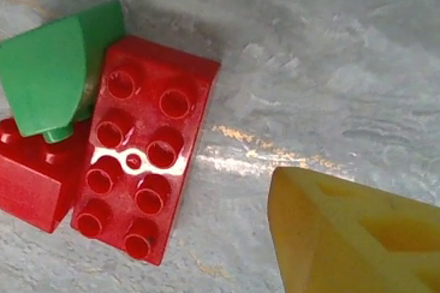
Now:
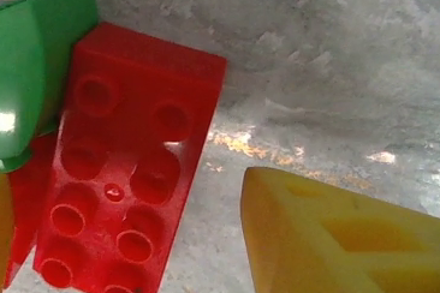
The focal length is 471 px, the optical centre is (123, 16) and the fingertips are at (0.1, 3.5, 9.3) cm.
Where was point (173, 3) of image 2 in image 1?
[181, 20]
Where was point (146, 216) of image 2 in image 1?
[157, 179]
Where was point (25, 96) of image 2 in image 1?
[71, 85]
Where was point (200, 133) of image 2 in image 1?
[198, 115]
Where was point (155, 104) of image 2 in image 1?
[165, 92]
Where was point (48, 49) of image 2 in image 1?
[88, 52]
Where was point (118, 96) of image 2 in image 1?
[138, 86]
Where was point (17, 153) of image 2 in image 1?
[64, 125]
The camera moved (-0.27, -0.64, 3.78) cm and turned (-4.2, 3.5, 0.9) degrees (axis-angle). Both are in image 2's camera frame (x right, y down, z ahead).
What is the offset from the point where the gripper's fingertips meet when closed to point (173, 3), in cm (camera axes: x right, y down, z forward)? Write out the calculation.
In image 1: (181, 20)
Lens distortion: small
Without the rotation = (181, 20) rotated by (4.2, -3.5, -0.9) degrees = (152, -15)
Disparity in x = 152 - 173 = -21 px
Pixels from centre = 152 - 123 = 29 px
Depth = (focal length * move right - pixels from centre * move ahead) / disparity = (471 * (-0.27) - 29 * 3.78) / (-21) = (-127.17 - 109.62) / (-21) = -236.79 / (-21) = 11.3 cm
Right of the camera = (x - centre x) * depth / focal length = (173 - 123) * 11.3 / 471 = 1.2 cm
Down from the camera = (y - centre y) * depth / focal length = (3 - 16) * 11.3 / 471 = -0.3 cm
From the fingertips = (right, down, depth) - fingertips = (1.2, -0.3, 11.3) - (0.1, 3.5, 9.3) = (1.1, -3.8, 2.0) cm
Between the fingers? no
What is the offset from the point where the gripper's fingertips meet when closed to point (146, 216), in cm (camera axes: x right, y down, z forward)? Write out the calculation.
In image 1: (157, 179)
Lens distortion: small
Without the rotation = (157, 179) rotated by (4.2, -3.5, -0.9) degrees = (130, 141)
Disparity in y = 141 - 216 = -75 px
Pixels from centre = 141 - 16 = 125 px
Depth = (focal length * move down - pixels from centre * move ahead) / disparity = (471 * (-0.64) - 125 * 3.78) / (-75) = (-301.44 - 472.5) / (-75) = -773.94 / (-75) = 10.3 cm
Right of the camera = (x - centre x) * depth / focal length = (146 - 123) * 10.3 / 471 = 0.5 cm
Down from the camera = (y - centre y) * depth / focal length = (216 - 16) * 10.3 / 471 = 4.4 cm
From the fingertips = (right, down, depth) - fingertips = (0.5, 4.4, 10.3) - (0.1, 3.5, 9.3) = (0.4, 0.9, 1.0) cm
Between the fingers? maybe
